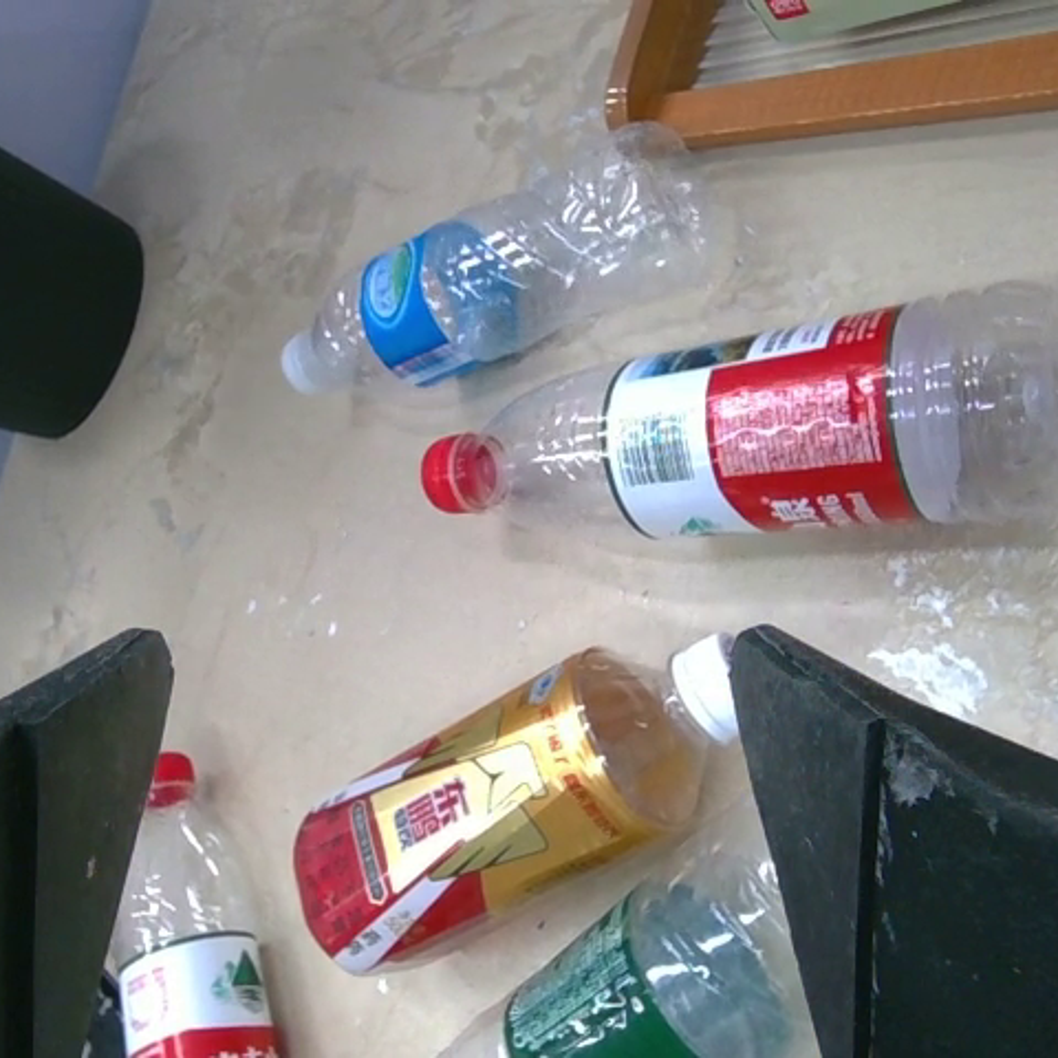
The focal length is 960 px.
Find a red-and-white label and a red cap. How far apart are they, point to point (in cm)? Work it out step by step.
Red-and-white label: pixel (197, 1012), depth: about 40.0 cm
Red cap: pixel (463, 457), depth: about 38.0 cm
Offset in the image plane: about 25.9 cm
Depth offset = 40.0 - 38.0 = 2.0 cm
Distance = sqrt(offset in the image plane^2 + depth offset^2) = sqrt(25.9^2 + 2.0^2) = 26.0 cm
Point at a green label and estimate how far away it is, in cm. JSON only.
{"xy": [580, 1012], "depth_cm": 26.6}
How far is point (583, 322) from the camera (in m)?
0.41
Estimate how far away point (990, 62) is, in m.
0.29
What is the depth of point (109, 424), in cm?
69.4
